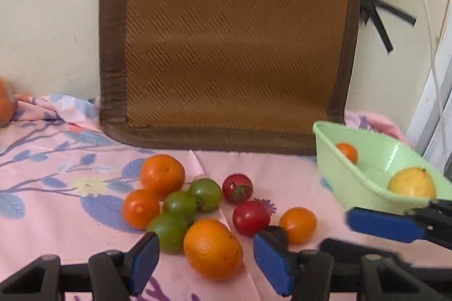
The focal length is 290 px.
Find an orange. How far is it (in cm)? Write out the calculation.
Position in the image: (163, 174)
Edges: (143, 163), (181, 187)
Size in the image = √((181 − 143)² + (187 − 163)²) = 45 px
Physical size ≈ 3.9 cm
Distance = focal length × physical size ÷ size in the image = 290 × 3.9 ÷ 45 = 25.1 cm
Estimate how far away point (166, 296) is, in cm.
17.4
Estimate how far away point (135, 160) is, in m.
0.310
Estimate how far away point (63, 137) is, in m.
0.324
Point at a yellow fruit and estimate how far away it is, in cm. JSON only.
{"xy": [413, 181], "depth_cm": 26.9}
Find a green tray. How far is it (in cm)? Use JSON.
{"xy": [359, 184], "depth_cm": 26.0}
